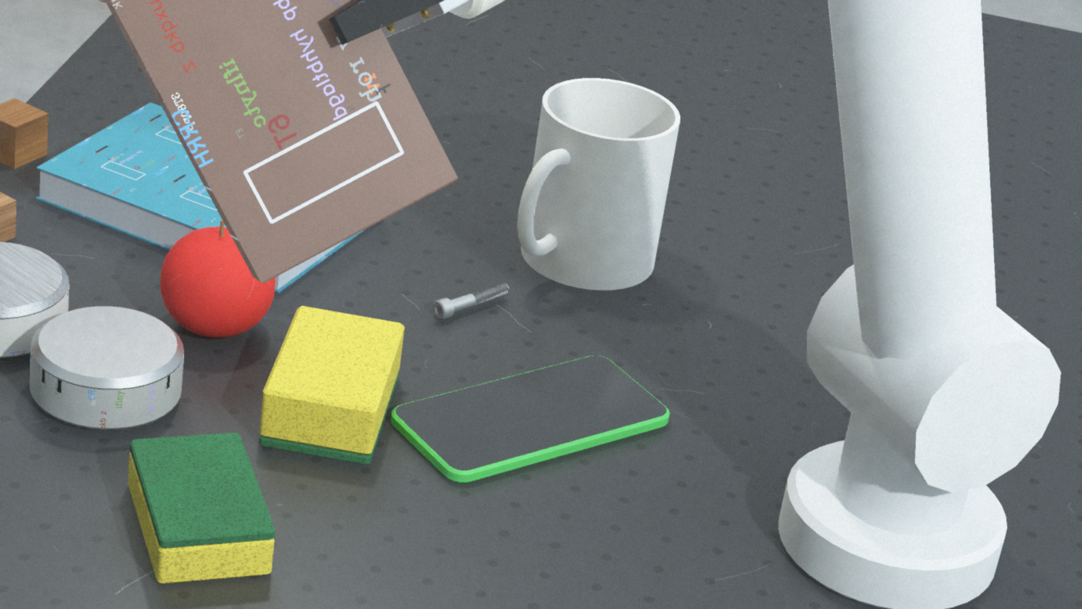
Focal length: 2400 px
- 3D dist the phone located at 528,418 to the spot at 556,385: 0.04 m
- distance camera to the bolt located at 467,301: 1.49 m
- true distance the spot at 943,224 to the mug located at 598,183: 0.37 m
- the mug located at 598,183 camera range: 1.51 m
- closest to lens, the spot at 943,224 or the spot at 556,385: The spot at 943,224
